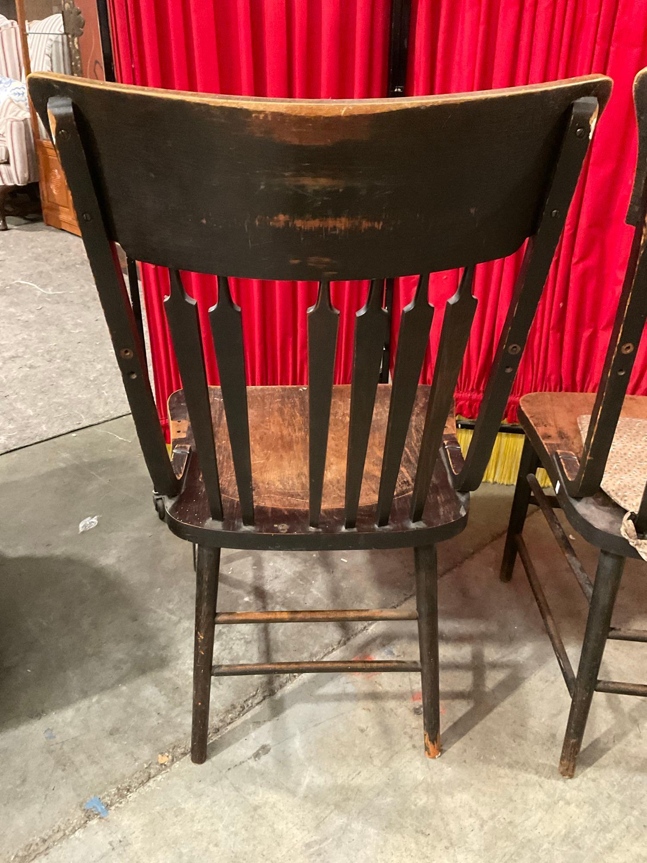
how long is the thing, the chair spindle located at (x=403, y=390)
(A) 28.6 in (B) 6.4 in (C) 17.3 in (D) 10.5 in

(D) 10.5 in

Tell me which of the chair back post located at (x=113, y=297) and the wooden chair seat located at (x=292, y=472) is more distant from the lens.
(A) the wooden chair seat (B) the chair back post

(A) the wooden chair seat

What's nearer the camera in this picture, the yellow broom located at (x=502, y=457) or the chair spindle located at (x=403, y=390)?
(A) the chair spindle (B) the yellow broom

(A) the chair spindle

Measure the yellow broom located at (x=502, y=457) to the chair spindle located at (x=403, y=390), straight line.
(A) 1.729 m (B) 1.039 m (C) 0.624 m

(B) 1.039 m

